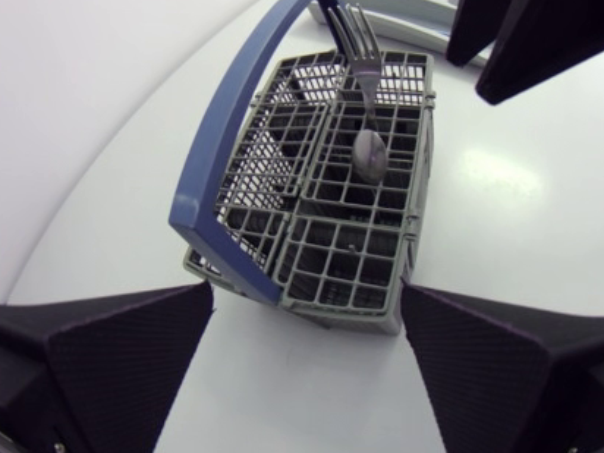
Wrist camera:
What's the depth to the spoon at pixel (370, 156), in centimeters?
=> Roughly 20.3 cm
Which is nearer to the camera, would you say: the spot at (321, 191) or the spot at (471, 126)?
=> The spot at (321, 191)
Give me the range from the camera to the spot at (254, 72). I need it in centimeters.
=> Roughly 14.1 cm
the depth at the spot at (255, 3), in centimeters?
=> Roughly 64.5 cm
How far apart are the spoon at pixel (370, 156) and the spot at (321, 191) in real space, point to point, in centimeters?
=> Roughly 4.1 cm
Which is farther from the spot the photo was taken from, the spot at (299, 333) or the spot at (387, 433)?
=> The spot at (299, 333)
